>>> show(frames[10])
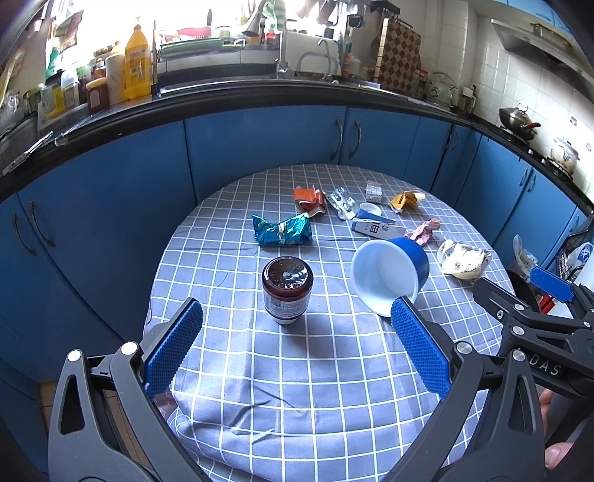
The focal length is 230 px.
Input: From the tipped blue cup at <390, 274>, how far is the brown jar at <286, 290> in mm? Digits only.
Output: 148
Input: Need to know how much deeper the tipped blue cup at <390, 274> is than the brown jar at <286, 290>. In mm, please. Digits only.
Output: 83
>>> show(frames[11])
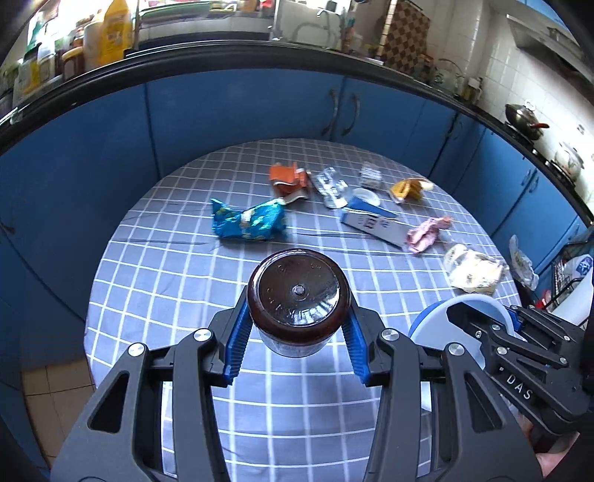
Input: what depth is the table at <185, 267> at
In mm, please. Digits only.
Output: 199
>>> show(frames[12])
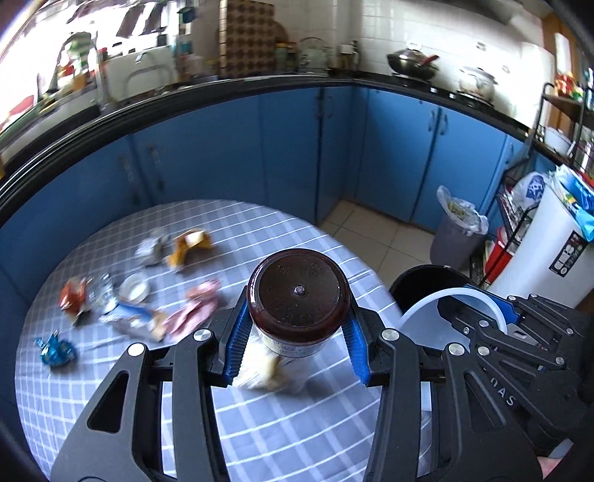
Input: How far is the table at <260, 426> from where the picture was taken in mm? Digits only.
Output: 141
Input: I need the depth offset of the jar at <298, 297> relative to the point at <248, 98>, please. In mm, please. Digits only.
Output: -423
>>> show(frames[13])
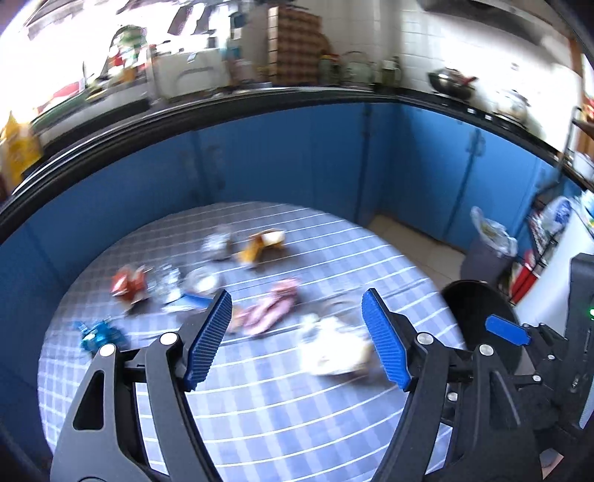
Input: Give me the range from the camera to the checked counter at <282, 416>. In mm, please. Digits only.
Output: 157
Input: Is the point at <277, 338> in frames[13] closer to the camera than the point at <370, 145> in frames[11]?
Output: yes
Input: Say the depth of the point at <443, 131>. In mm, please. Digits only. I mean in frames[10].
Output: 797
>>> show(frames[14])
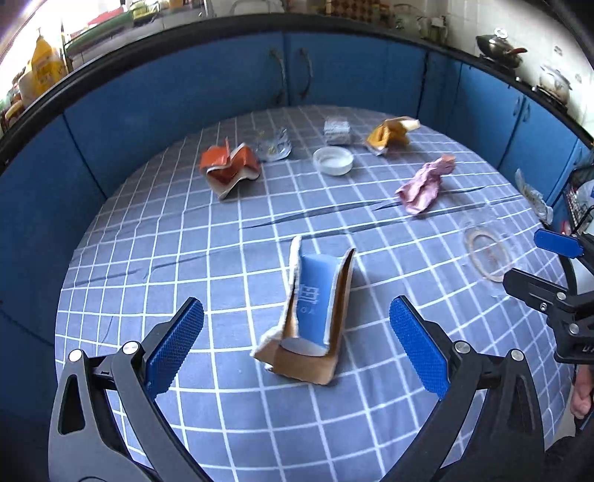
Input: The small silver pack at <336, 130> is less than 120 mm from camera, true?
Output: no
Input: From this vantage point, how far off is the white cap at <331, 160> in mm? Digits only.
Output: 229
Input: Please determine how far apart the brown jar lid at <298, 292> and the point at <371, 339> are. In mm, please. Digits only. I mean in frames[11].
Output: 37
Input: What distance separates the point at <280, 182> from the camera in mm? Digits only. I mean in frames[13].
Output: 628
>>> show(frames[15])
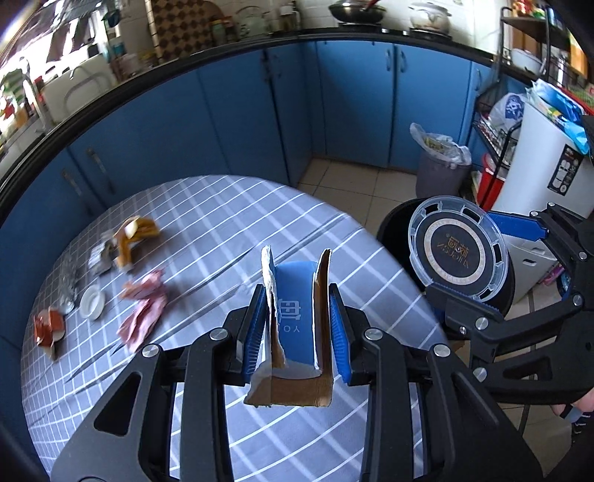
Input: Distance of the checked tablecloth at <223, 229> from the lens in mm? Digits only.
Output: 224
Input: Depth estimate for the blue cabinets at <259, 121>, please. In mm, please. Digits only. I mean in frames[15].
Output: 762
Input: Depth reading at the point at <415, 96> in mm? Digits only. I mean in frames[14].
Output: 717
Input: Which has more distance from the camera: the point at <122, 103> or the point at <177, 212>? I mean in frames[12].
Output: point at <122, 103>
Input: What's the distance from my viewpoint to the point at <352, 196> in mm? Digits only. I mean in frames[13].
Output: 1030
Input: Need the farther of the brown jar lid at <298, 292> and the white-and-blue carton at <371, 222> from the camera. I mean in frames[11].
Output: white-and-blue carton
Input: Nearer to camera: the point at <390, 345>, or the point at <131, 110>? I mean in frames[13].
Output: point at <390, 345>
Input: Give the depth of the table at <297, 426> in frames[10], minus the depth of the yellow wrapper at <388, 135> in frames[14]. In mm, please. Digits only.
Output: -83
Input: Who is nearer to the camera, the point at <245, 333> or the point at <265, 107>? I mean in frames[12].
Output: point at <245, 333>
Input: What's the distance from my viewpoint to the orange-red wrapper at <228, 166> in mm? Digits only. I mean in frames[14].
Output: 195
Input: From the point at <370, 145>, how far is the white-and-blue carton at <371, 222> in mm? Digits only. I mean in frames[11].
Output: 425
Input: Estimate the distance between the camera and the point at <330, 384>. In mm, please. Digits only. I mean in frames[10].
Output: 180
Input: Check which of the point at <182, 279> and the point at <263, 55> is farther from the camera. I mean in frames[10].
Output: point at <263, 55>
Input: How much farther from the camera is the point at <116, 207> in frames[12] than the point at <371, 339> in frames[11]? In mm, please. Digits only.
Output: 271
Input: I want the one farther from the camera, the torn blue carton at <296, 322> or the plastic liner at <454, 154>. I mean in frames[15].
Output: plastic liner
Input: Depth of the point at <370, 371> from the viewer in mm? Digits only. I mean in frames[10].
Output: 190
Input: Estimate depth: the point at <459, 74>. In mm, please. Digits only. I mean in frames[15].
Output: 640
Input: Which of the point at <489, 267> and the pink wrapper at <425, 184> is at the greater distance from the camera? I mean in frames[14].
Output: pink wrapper at <425, 184>
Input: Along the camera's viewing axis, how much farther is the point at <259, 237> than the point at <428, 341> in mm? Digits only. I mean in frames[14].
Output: 106
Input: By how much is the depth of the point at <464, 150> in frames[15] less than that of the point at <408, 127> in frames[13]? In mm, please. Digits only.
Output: 246
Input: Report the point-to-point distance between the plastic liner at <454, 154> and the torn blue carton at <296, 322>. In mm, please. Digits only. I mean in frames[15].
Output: 1074
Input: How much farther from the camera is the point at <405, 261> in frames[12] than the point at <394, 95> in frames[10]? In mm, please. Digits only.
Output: 507
